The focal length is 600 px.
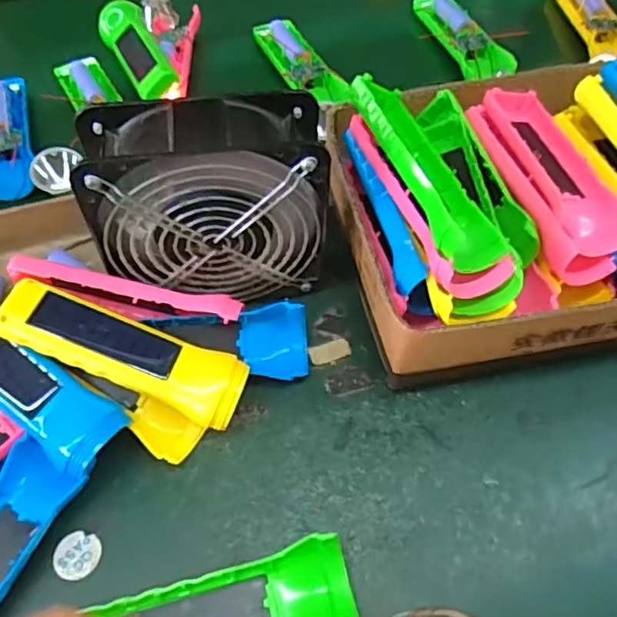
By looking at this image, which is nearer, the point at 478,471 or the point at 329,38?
the point at 478,471

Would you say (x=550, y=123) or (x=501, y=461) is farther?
(x=550, y=123)

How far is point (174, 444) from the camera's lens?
0.392 m

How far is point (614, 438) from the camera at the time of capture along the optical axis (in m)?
0.400

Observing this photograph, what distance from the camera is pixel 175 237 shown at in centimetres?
38.3

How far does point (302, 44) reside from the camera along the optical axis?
0.605 meters

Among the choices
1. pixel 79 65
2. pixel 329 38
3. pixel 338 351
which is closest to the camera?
pixel 338 351

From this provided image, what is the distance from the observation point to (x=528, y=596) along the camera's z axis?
34.6 centimetres

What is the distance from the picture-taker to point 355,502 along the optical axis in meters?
0.379

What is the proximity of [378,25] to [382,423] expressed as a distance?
1.613ft

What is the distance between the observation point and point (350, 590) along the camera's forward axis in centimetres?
34.9

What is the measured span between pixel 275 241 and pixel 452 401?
164 mm

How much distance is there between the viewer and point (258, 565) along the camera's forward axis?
1.120 feet

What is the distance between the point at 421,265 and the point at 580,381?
157mm

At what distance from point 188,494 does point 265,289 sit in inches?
5.97

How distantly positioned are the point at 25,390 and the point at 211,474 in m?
0.128

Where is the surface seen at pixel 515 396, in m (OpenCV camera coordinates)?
(0.143, 0.061, 0.419)

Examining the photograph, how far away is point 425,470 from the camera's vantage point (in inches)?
15.36

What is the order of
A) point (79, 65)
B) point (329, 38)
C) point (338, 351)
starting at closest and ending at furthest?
point (338, 351) → point (79, 65) → point (329, 38)

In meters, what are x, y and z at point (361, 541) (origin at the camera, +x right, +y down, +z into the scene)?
(0.032, 0.141, 0.366)

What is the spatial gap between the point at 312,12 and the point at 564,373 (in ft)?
1.620

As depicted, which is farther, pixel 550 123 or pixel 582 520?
pixel 550 123

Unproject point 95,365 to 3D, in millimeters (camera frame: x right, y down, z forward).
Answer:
(-134, 36, 379)
